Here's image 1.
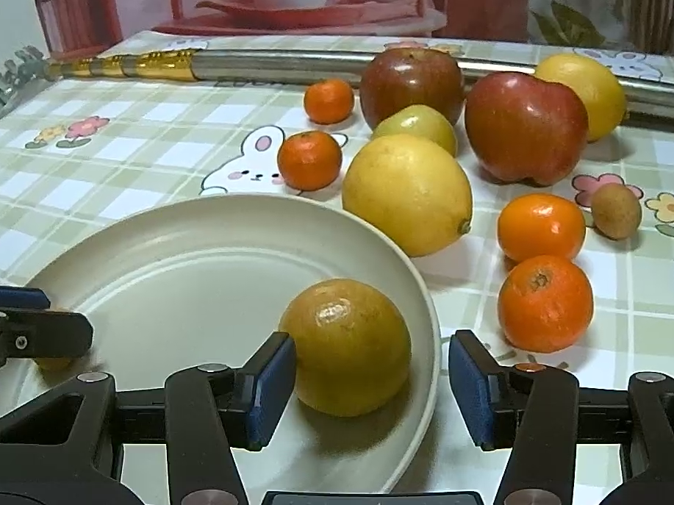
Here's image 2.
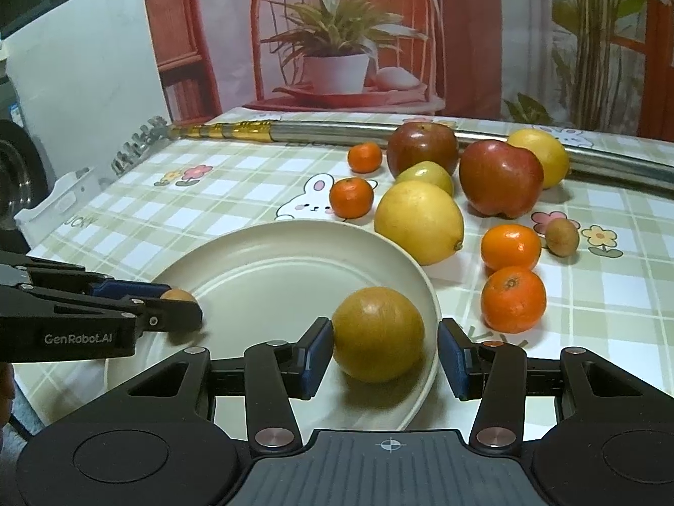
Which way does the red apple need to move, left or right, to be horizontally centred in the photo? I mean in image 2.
Left
